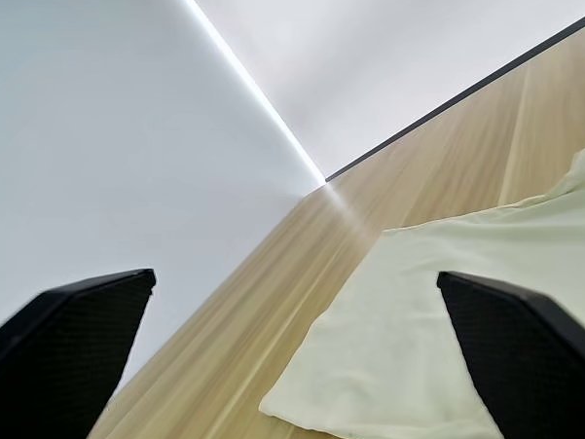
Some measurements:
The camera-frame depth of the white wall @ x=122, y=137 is 72.4 cm.
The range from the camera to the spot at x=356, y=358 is 26.0 cm.
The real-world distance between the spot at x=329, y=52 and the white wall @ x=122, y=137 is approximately 60.6 cm.
